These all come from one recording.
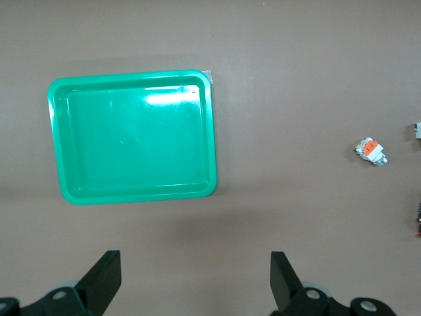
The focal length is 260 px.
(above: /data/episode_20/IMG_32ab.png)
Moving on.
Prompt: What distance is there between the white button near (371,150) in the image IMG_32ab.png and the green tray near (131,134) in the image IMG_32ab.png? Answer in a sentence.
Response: That's roughly 51.0 cm.

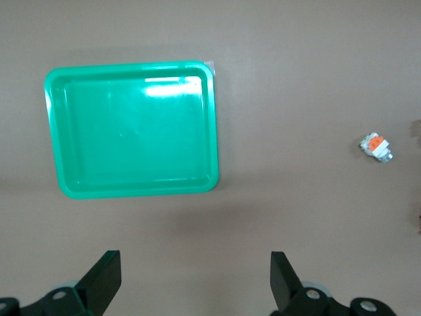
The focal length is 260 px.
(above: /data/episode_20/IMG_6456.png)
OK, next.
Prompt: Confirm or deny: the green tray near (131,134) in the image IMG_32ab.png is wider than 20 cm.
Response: Yes

